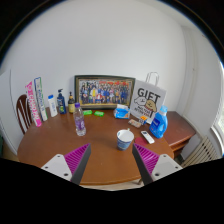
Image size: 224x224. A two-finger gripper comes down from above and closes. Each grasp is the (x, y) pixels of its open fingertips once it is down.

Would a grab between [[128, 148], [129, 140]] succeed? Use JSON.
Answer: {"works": true}

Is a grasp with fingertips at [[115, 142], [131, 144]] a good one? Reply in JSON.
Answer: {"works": true}

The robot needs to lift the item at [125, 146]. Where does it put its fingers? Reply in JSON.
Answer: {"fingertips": [[115, 139], [130, 145]]}

